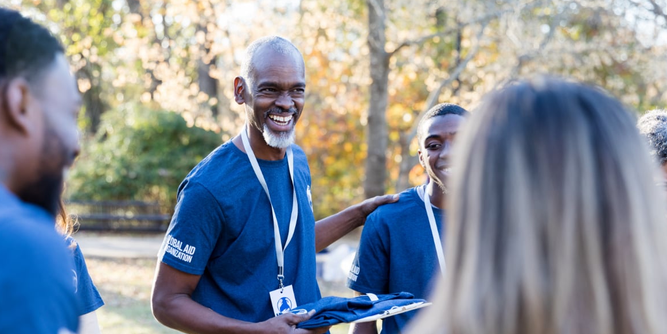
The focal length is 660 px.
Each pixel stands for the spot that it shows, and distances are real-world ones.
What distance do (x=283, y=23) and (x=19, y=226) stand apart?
1371 cm

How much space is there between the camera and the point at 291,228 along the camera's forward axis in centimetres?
327

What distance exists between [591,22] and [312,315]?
40.7 feet

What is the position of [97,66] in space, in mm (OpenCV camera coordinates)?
(-8810, -3740, 24629)

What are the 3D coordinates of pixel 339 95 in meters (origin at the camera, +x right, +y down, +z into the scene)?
(0.15, -1.68, 15.56)

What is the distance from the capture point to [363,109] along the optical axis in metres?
16.0

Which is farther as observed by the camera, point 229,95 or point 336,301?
point 229,95

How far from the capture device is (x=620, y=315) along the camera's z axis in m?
1.32

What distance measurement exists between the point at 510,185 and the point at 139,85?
24.8m

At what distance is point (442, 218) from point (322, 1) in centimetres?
1189

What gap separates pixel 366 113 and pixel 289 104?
12.4m

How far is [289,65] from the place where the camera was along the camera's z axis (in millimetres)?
3418

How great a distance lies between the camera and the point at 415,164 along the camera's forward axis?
1347 centimetres

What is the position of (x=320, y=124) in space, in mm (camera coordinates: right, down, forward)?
(-318, -1014, 15907)

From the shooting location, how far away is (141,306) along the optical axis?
9.54 meters

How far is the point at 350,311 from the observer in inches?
112

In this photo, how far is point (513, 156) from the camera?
1.33 meters

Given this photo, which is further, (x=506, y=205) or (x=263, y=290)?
(x=263, y=290)

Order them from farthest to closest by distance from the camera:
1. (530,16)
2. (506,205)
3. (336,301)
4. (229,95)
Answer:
(229,95) → (530,16) → (336,301) → (506,205)

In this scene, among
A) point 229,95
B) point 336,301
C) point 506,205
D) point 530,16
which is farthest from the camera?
point 229,95

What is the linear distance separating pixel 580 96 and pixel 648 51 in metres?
12.2

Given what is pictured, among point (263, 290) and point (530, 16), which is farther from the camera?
point (530, 16)

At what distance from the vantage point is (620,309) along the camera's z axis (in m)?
1.32
